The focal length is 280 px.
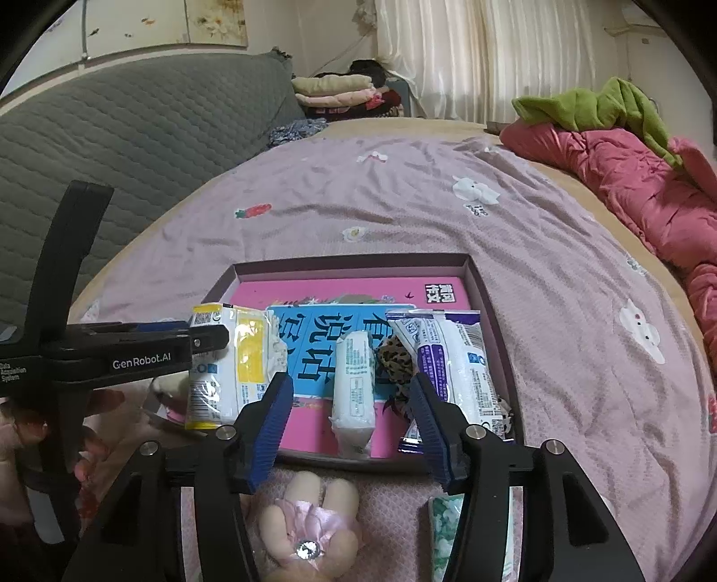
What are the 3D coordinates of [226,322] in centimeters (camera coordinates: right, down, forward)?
(-10.7, 1.3, 21.6)

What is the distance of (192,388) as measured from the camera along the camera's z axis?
17.5 cm

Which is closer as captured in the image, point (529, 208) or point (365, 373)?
point (365, 373)

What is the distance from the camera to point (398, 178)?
1.719ft

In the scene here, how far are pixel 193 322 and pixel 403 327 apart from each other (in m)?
0.172

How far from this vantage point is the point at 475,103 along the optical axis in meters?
1.855

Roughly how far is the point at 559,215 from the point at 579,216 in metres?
0.054

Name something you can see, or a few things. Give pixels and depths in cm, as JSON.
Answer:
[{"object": "white pack", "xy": [353, 394], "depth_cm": 15.4}]

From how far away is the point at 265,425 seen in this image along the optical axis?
8.4cm

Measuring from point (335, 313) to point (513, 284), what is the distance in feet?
0.676

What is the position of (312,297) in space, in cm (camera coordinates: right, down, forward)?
(-4.8, -1.2, 31.6)

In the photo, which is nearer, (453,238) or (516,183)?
(453,238)

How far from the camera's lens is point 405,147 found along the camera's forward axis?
0.716 metres

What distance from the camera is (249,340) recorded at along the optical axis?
0.716ft

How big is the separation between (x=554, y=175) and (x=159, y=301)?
991 mm

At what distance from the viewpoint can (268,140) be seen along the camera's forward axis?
3.646 feet

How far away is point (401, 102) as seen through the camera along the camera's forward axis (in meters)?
1.977

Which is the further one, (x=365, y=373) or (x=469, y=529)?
(x=365, y=373)
